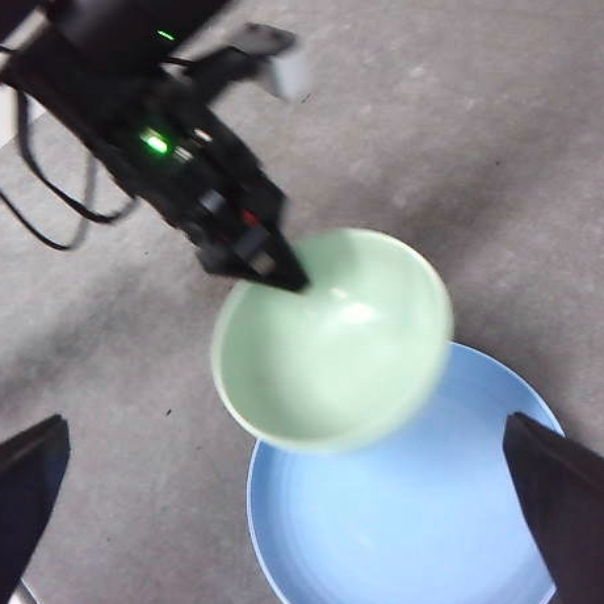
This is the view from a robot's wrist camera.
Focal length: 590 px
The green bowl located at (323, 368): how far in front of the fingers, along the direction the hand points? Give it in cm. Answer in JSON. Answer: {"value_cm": 21.2}
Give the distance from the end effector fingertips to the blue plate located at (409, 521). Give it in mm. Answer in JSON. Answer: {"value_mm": 280}
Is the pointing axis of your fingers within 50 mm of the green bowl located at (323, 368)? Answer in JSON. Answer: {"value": false}
